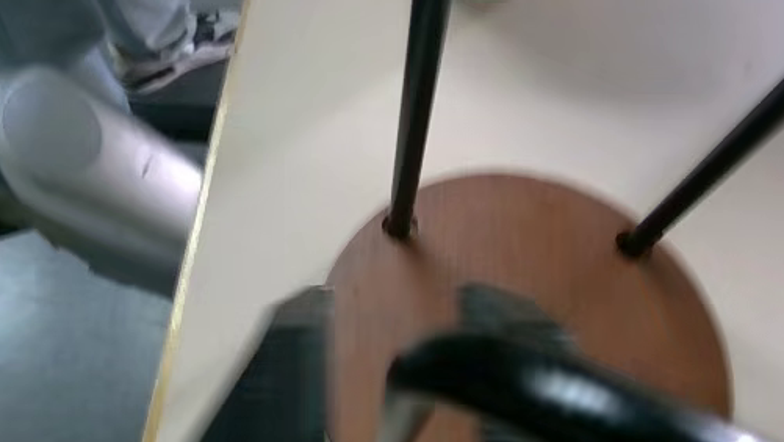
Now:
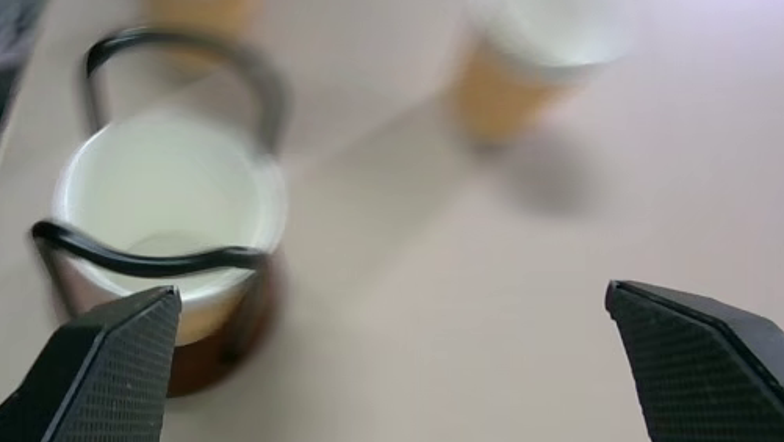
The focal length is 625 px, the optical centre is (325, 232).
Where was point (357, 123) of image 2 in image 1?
[779, 51]
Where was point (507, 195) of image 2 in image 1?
out of view
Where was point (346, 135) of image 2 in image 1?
[764, 73]
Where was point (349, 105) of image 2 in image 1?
[758, 24]
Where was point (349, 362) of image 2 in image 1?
out of view
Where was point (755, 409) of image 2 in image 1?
on the gripper
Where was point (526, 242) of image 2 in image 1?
out of view
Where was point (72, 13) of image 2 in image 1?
out of view
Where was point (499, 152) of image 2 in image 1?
out of view
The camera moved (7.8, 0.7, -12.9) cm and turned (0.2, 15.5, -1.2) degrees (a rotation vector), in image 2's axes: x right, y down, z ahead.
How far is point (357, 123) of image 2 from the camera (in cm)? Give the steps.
Same point in image 1: (779, 51)
Lens distortion: small
With the camera's turn undone = (779, 51) rotated by (-0.2, -15.5, 1.2) degrees = (561, 85)
Disparity in x = 561 - 357 = 204 px
Pixels from centre = 561 - 325 = 236 px
Depth = (focal length * move right - pixels from centre * move ahead) / disparity = (625 * 7.8 - 236 * (-12.9)) / 204 = (4875 - (-3044.4)) / 204 = 7919.4 / 204 = 38.8 cm
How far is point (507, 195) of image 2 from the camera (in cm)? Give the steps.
Same point in image 1: out of view, so can't triangulate
Depth by eye ≈ 38.4 cm
